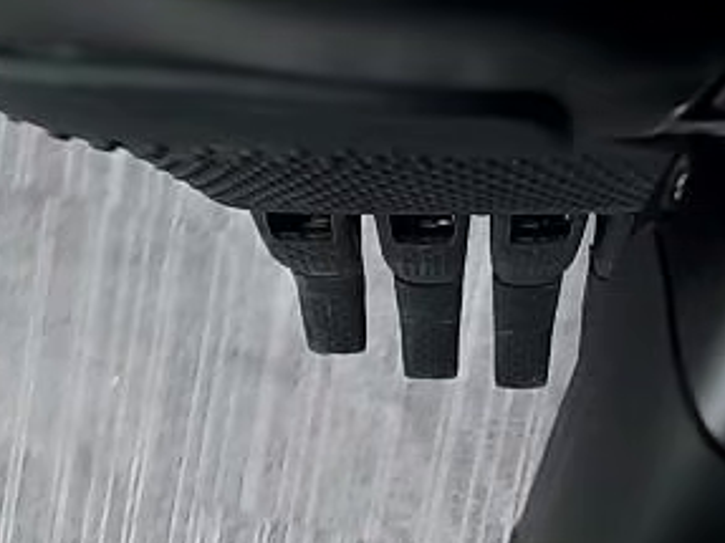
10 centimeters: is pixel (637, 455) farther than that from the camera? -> nope
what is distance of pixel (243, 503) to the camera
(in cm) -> Its depth is about 64.7 centimeters.
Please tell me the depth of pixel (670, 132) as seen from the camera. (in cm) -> 6.2 centimeters, roughly.
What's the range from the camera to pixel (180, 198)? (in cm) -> Roughly 66.5 centimeters from the viewpoint.
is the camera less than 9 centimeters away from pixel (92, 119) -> yep
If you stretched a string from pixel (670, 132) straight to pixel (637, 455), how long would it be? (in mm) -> I'd say 28 millimeters.
